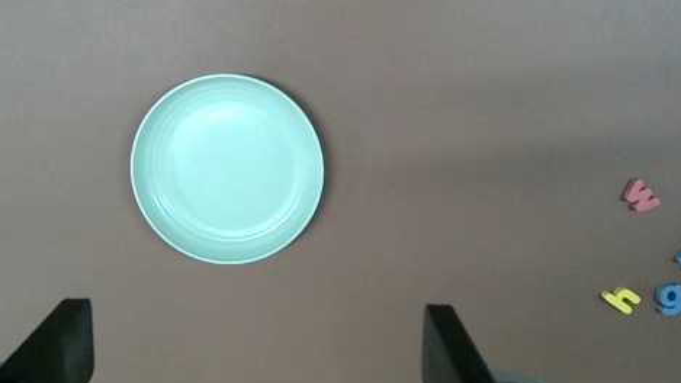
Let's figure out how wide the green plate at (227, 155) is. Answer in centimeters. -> Approximately 19.9 centimeters.
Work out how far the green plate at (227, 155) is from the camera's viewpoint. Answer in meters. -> Approximately 0.600 meters.
